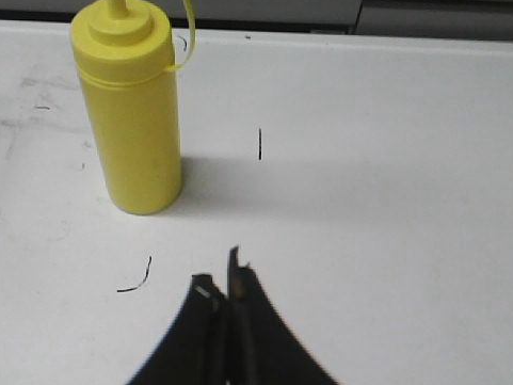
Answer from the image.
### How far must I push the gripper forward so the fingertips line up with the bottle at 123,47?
Estimated 209 mm.

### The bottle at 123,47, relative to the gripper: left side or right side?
I'd say left.

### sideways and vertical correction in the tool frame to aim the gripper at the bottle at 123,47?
The gripper should go 57 mm to the left and 30 mm up.

